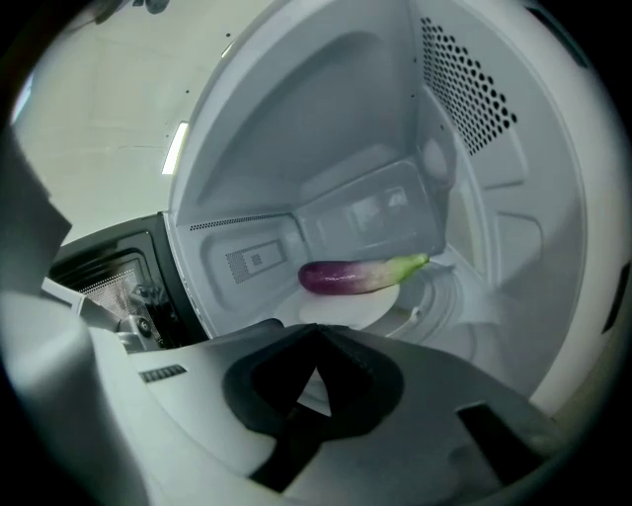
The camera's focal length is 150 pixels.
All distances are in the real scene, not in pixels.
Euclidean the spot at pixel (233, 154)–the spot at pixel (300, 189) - 179 mm
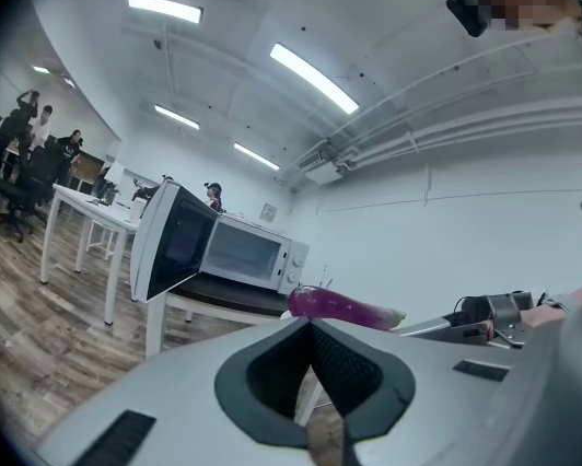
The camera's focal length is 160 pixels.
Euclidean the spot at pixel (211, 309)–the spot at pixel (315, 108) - 3165 mm
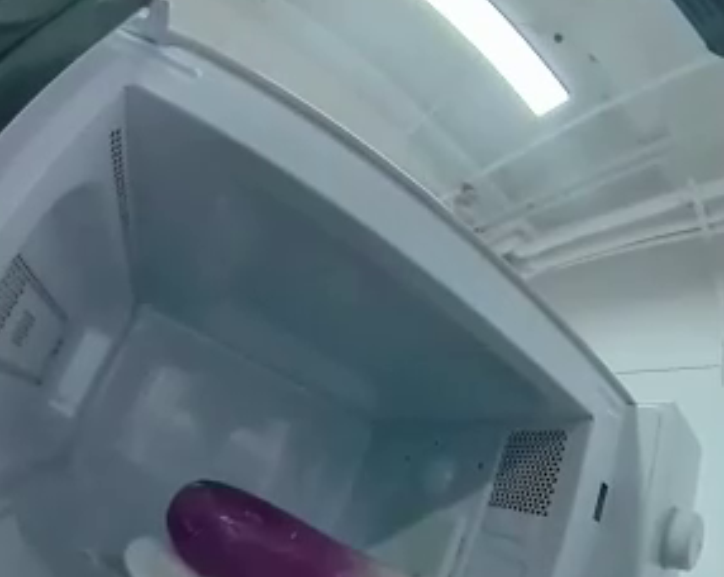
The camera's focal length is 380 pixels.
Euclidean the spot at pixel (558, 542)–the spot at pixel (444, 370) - 123 mm
